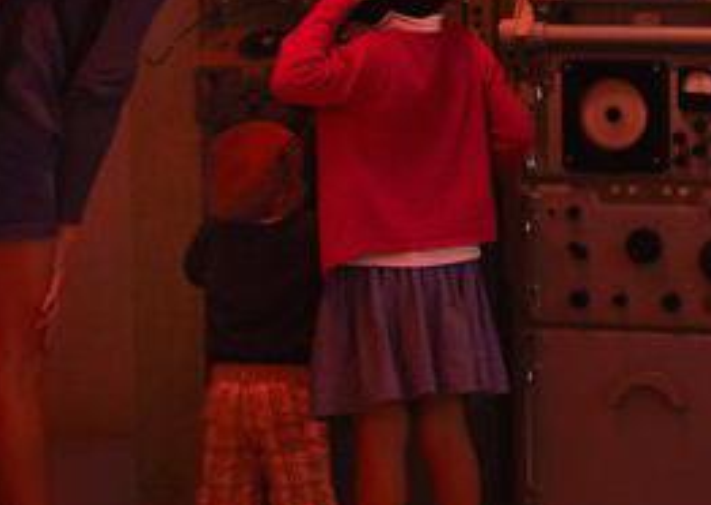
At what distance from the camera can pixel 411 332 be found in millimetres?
5760

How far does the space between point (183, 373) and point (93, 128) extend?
4.19 ft

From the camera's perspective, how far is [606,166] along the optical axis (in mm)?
5991

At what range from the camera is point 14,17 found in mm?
5440

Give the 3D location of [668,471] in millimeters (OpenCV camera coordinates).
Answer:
(654, 456, 6039)

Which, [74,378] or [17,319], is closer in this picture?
[17,319]

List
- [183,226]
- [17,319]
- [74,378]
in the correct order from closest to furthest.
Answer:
[17,319] < [183,226] < [74,378]

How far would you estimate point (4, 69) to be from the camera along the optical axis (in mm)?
5436

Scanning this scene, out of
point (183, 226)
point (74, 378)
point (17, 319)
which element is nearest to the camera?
point (17, 319)

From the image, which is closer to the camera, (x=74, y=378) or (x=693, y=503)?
(x=693, y=503)

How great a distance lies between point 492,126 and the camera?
19.3 ft

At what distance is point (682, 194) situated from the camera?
595 cm

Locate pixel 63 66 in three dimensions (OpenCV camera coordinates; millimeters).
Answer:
(-554, -353, 5510)

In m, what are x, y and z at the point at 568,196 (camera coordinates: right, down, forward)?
(0.44, -0.12, 6.03)

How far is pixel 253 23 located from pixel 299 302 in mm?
690

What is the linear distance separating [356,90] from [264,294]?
0.56 meters

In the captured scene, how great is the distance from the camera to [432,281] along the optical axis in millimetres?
5775

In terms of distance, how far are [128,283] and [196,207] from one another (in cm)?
150

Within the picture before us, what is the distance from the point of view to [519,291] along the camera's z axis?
20.1ft

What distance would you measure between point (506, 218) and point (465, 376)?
23.2 inches

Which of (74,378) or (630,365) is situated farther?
(74,378)

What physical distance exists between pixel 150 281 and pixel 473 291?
3.58 ft

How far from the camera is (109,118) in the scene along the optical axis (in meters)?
5.50
